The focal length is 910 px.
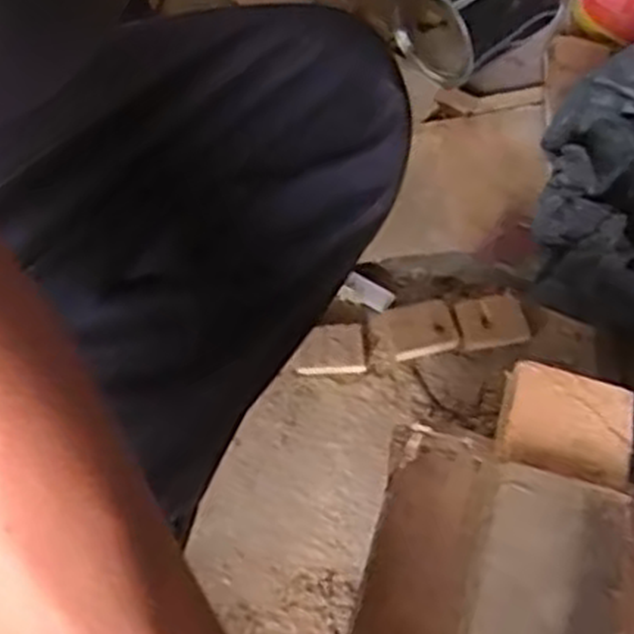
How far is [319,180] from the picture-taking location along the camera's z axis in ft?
1.415

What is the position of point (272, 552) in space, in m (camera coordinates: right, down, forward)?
(-0.030, 0.161, 0.659)

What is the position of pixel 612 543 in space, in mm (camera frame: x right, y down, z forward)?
(127, 96, 403)

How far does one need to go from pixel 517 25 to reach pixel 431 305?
27.6 centimetres

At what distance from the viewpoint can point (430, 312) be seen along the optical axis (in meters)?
0.733

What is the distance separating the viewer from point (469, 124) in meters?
0.828

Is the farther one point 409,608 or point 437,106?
point 437,106

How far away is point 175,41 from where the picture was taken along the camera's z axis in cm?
43.9

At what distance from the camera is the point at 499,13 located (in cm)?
79.5

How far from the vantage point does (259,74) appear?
428mm

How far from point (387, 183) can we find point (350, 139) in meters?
0.040

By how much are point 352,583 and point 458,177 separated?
1.154 ft

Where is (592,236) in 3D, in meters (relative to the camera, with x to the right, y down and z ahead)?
(0.186, -0.055, 0.610)

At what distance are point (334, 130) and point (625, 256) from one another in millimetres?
266

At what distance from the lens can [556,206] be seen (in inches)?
25.07

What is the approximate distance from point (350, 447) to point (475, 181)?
26.4 cm

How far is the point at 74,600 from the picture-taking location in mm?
286

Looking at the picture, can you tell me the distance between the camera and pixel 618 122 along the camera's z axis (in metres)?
0.675

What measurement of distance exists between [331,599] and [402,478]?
0.717 ft

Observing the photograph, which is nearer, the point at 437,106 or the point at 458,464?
the point at 458,464
